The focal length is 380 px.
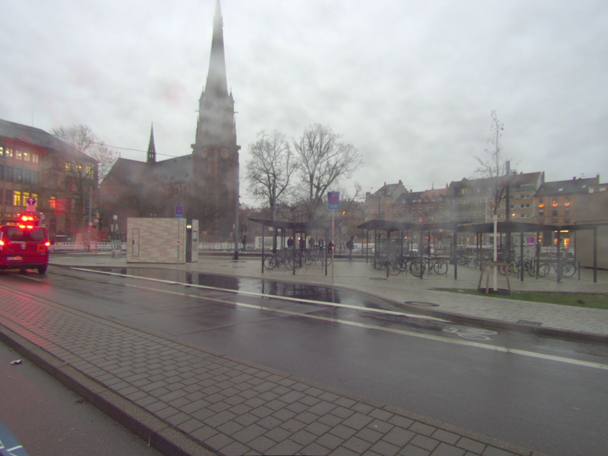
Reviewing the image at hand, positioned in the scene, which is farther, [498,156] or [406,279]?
[406,279]

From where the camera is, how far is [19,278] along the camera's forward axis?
561 inches

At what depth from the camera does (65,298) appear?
30.3 ft

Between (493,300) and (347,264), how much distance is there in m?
14.9

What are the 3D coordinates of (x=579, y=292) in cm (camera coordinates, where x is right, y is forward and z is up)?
(1001, 1438, -226)

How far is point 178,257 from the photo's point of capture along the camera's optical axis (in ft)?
75.0

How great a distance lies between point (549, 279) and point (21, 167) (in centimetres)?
8658

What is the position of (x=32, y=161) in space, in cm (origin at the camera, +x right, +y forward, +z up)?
(-5461, 7341, 1298)

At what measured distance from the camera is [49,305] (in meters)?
7.46

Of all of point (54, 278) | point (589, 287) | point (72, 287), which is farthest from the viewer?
point (589, 287)

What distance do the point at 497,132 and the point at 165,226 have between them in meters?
18.2

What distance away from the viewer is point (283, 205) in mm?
62226

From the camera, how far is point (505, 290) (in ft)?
42.5

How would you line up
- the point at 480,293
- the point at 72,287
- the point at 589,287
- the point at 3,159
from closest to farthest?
the point at 72,287 < the point at 480,293 < the point at 589,287 < the point at 3,159

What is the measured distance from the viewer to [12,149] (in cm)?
6955

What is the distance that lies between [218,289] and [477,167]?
9.59 meters

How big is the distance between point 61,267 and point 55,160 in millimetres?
53930

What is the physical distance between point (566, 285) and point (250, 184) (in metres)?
50.5

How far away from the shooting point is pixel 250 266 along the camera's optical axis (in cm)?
2338

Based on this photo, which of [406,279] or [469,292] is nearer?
[469,292]

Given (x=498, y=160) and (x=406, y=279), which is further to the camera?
(x=406, y=279)

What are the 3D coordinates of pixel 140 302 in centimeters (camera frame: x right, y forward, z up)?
(-994, 2256, -441)

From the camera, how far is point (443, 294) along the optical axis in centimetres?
1162
